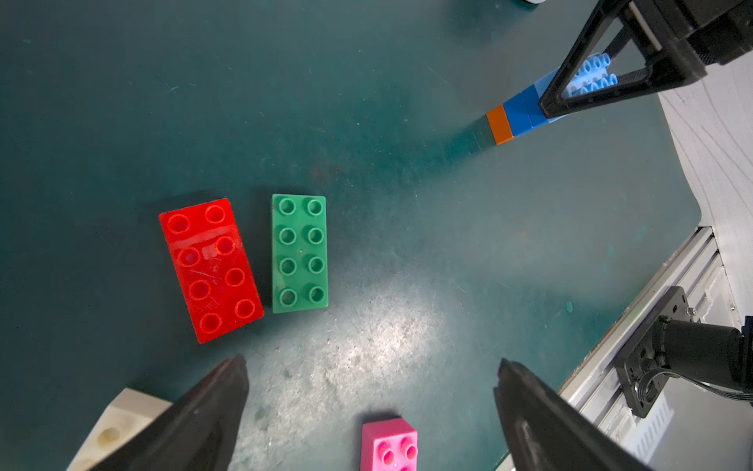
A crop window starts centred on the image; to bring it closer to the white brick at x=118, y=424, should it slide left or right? Left
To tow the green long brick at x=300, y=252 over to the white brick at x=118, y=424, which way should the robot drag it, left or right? Left
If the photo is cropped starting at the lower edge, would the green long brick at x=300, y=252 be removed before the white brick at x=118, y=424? No
